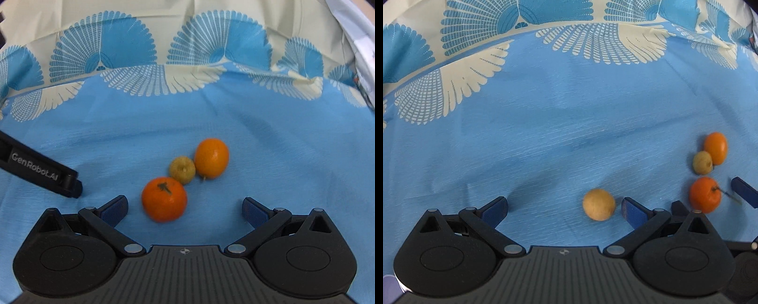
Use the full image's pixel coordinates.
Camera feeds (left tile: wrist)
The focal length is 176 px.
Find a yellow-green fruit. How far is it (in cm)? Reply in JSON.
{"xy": [182, 170], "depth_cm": 15.7}
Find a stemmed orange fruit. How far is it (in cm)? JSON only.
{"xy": [164, 202], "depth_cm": 12.5}
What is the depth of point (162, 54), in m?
0.343
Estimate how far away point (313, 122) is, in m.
0.237
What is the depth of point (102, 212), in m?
0.091
